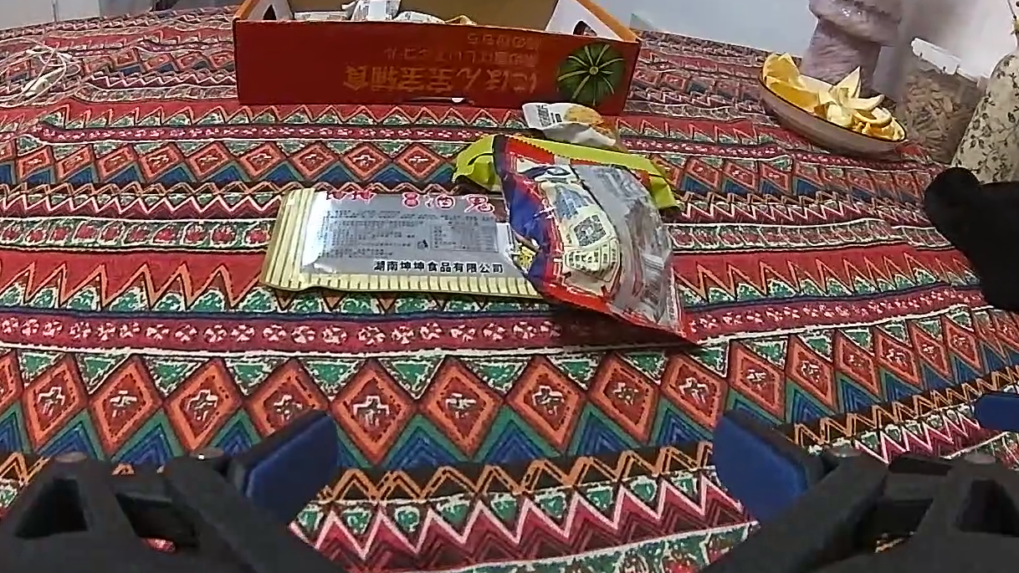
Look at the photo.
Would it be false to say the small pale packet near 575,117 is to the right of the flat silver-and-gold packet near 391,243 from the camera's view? no
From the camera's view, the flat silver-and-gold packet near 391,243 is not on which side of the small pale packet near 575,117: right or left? right
